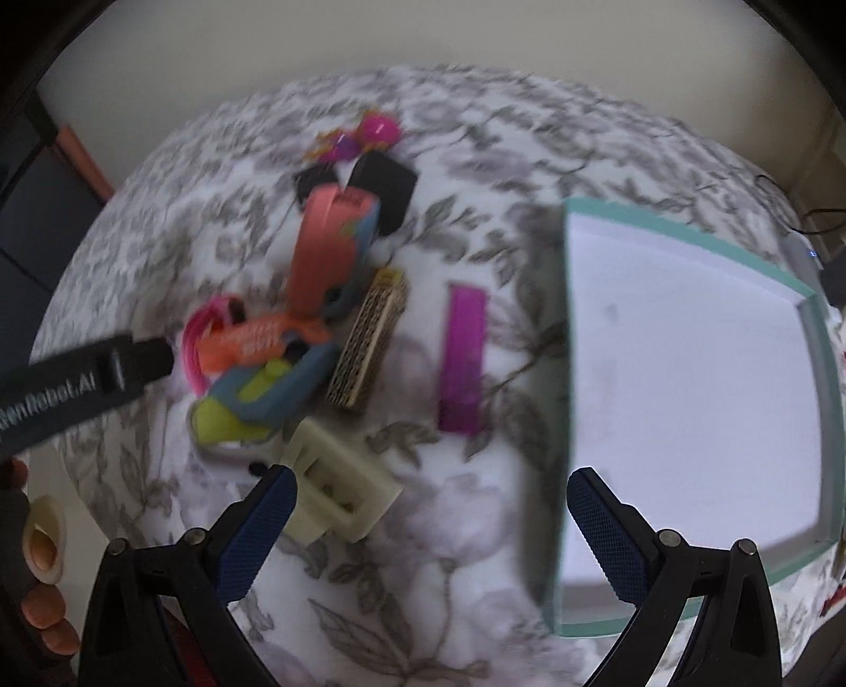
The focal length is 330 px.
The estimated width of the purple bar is 0.8 inches.
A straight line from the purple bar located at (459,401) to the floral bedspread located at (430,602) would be 4.0 inches long.
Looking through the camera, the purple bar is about 6.0 inches away.
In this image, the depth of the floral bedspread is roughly 5.0 inches.
